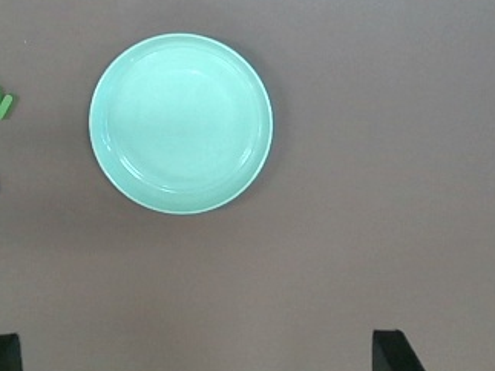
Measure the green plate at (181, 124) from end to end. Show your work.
Physical size ≈ 19.9 cm
Edge pixels: (89, 124), (273, 124)
Apparent size = 273 - 89 = 184 px
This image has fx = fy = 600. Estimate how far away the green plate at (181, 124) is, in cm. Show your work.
Depth = focal length * physical size / apparent size = 600 * 19.9 / 184 = 64.9 cm
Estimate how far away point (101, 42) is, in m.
0.65
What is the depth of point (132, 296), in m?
0.70
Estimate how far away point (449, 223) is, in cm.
68.7
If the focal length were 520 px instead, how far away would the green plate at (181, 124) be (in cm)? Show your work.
Depth = focal length * physical size / apparent size = 520 * 19.9 / 184 = 56.2 cm
